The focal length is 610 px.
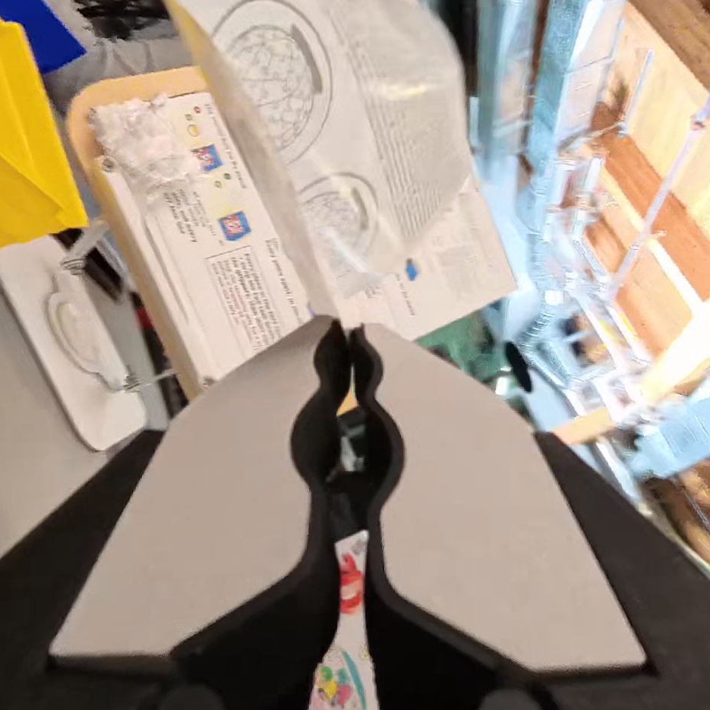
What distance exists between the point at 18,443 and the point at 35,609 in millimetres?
435

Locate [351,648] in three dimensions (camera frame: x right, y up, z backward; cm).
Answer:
(-0.3, -25.7, -52.4)

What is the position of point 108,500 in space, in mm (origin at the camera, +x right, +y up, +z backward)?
(-33, -19, -81)

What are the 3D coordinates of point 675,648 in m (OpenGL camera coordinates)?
(0.034, -0.031, -0.064)

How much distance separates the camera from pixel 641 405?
4.665 meters

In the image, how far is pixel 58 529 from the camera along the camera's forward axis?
7.6cm

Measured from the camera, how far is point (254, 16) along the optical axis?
196 millimetres

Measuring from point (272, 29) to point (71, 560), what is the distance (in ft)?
0.593

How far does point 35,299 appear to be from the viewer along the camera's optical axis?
0.563m

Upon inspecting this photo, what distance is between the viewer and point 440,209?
0.255 m

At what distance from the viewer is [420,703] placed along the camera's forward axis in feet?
0.237

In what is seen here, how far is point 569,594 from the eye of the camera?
0.069m

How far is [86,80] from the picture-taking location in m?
0.913

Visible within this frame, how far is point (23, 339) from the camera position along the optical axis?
518 mm
